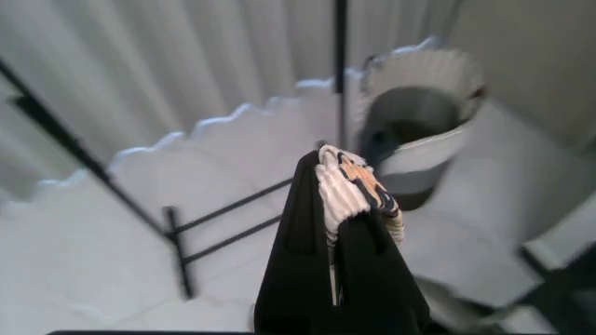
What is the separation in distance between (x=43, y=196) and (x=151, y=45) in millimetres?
878

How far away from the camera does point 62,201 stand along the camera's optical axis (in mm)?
1356

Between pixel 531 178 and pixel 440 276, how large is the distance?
23.18 inches

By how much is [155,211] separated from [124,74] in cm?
58.3

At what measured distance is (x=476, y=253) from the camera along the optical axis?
3.416 feet

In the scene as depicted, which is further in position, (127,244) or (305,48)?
(305,48)

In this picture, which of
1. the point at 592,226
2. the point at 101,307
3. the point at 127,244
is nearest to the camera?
the point at 592,226

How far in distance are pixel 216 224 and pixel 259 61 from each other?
0.768 metres

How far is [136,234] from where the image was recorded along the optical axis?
1217mm

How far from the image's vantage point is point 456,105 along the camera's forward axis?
41.32 inches

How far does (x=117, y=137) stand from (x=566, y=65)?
1.946 m

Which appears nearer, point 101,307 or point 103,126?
point 101,307

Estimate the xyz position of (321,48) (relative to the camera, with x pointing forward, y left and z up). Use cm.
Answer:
(152.7, -13.0, 60.8)

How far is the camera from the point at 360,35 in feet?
5.073

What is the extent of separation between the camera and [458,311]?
0.693 metres

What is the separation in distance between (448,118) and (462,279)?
22.15 inches

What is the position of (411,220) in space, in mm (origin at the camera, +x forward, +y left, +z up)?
(1134, -432, -192)

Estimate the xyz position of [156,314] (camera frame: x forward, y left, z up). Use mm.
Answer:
(1013, 469, -494)

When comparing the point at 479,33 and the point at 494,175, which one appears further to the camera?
the point at 479,33

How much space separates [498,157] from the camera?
1267mm

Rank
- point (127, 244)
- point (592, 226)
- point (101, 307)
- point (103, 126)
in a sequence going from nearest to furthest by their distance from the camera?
point (592, 226), point (101, 307), point (127, 244), point (103, 126)

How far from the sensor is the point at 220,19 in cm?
123.3

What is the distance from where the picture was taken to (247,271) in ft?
3.539
